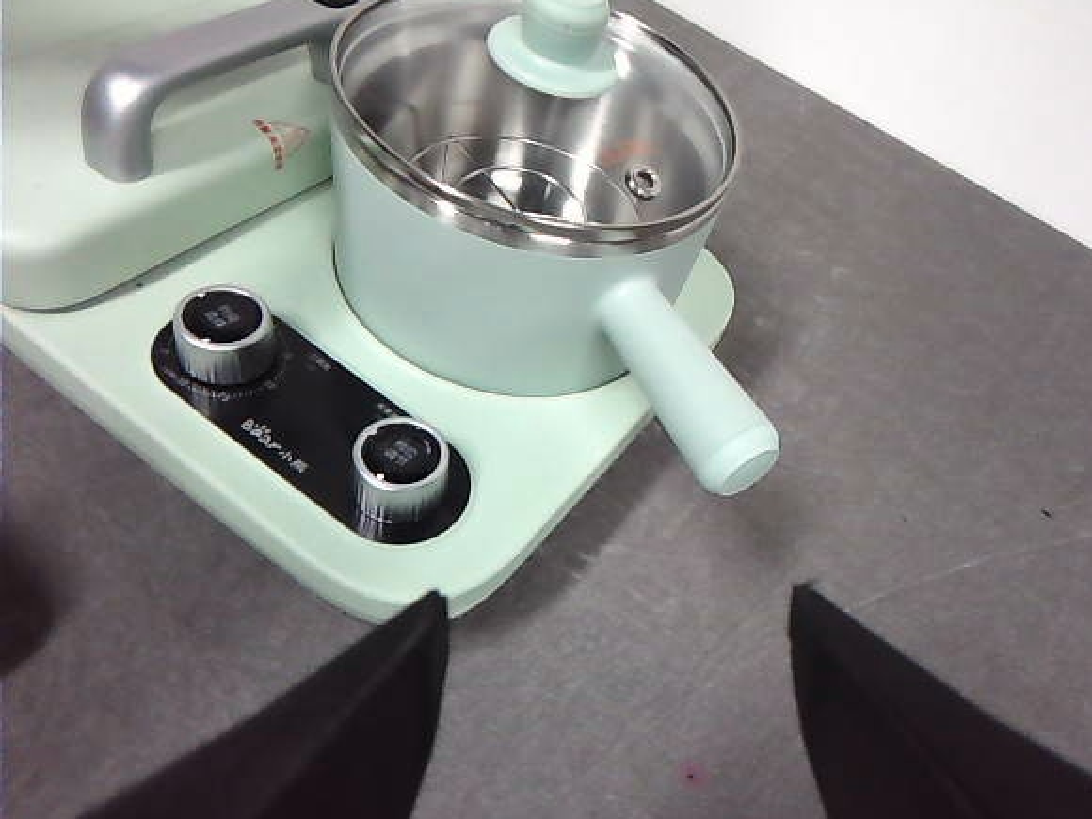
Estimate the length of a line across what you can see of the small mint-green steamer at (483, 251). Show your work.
True size ≈ 15.3 cm
Opposite edges: (338, 272), (713, 220)
Apparent size = √((713 - 338)² + (272 - 220)²) = 379 px
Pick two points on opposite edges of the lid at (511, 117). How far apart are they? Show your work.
True size ≈ 14.8 cm
Opposite edges: (347, 135), (722, 96)
Apparent size = √((722 - 347)² + (135 - 96)²) = 377 px
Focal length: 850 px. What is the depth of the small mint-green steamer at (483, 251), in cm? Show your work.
Distance = focal length × true size / apparent size = 850 × 15.3 / 379 = 34.3 cm
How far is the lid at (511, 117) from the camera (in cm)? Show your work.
Distance = focal length × true size / apparent size = 850 × 14.8 / 377 = 33.4 cm
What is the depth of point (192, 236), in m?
0.343
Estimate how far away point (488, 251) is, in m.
0.289
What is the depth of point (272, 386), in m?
0.319
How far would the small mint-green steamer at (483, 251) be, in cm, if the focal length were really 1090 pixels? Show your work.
Distance = focal length × true size / apparent size = 1090 × 15.3 / 379 = 44.0 cm
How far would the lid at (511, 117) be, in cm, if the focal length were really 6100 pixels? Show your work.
Distance = focal length × true size / apparent size = 6100 × 14.8 / 377 = 239.5 cm
